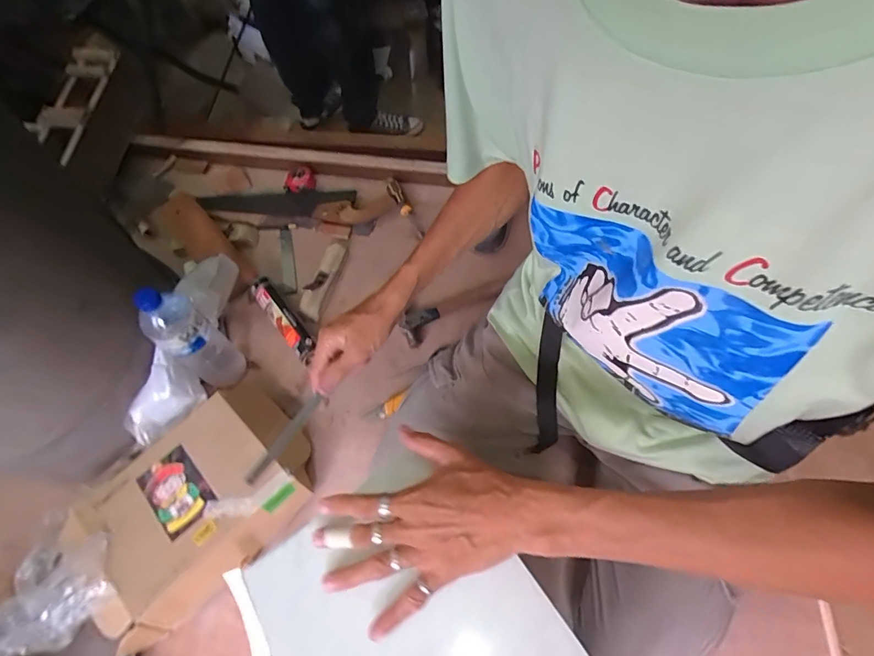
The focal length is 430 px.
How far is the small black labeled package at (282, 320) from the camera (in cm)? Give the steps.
Opposite edges: (255, 280), (311, 355)
Real size ≈ 18.9 cm
Apparent size = √((311 - 255)² + (355 - 280)²) = 94 px
Distance = focal length · real size / apparent size = 430 · 18.9 / 94 = 86.5 cm
